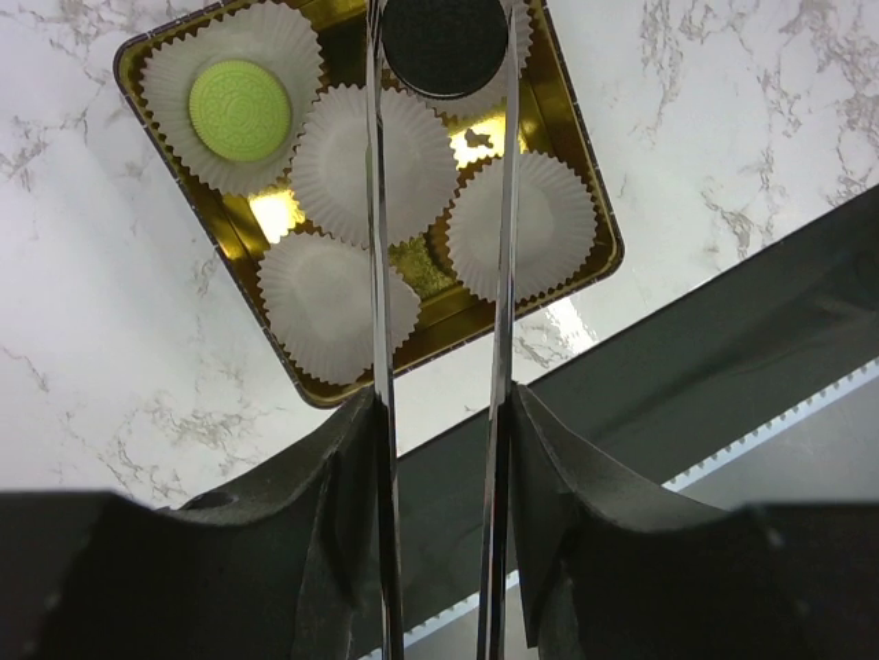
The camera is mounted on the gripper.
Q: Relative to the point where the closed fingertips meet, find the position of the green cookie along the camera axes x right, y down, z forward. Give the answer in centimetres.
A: (-9.4, -12.3, 9.6)
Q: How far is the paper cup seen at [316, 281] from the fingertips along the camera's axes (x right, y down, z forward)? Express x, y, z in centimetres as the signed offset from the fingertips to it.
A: (-6.1, -4.3, 11.0)
